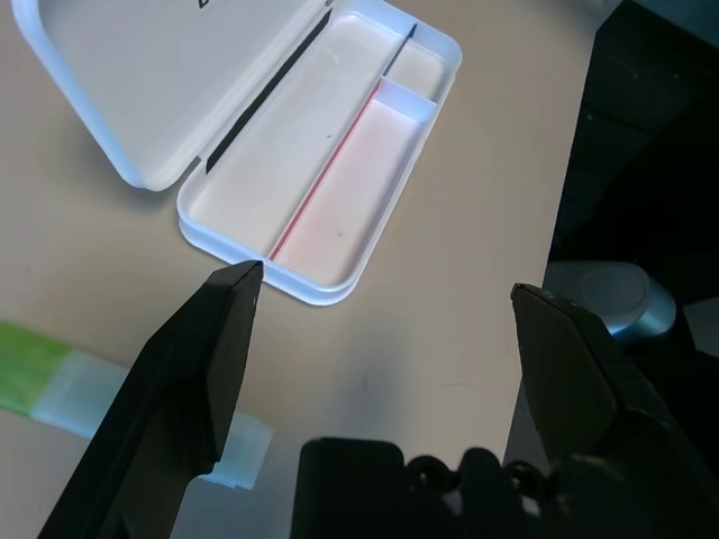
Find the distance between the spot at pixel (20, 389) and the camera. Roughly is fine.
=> Depth: 15 centimetres.
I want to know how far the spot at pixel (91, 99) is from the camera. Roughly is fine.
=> The depth is 14 centimetres.
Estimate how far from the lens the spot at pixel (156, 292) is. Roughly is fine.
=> 19 centimetres, roughly.
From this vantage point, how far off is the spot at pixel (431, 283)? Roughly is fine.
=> Close to 22 centimetres.
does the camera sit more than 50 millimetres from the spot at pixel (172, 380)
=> Yes
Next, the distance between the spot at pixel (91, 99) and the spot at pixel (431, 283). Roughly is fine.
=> Straight line: 15 centimetres.
